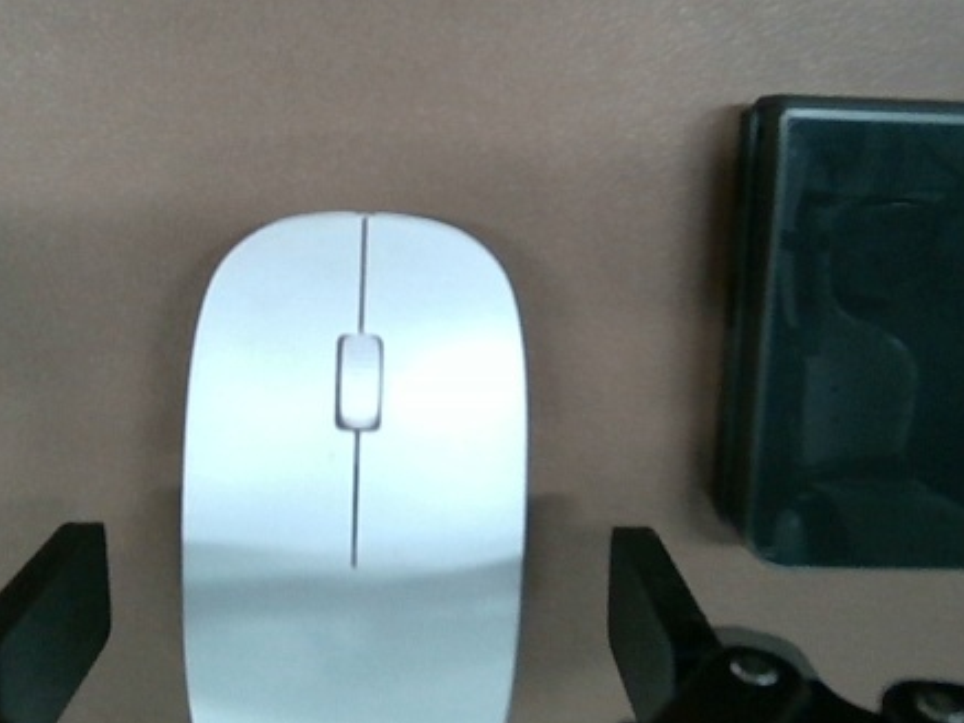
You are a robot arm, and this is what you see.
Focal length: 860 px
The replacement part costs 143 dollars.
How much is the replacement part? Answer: The replacement part costs 143 dollars.
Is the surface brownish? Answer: Yes, the surface is brownish.
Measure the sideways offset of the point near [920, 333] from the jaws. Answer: Right by 9.8cm.
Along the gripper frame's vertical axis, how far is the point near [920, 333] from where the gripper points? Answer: Up by 5.0cm.
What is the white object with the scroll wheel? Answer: It's a computer mouse.
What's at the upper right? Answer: A dark, glossy rectangular object
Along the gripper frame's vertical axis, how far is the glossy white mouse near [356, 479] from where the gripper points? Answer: Up by 3.0cm.
